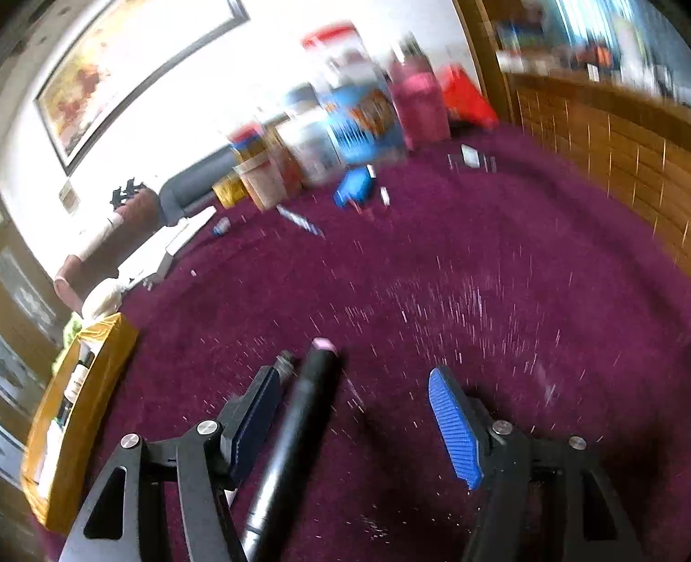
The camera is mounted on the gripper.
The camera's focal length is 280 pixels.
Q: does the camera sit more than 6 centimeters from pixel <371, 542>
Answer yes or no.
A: Yes.
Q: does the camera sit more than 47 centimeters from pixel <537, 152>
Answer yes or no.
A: No.
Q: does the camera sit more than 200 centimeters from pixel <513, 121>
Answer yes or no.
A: No.
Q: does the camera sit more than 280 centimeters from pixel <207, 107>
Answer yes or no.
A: No.
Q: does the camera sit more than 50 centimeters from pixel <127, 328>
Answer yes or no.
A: No.
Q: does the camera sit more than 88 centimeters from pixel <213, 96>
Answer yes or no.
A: Yes.
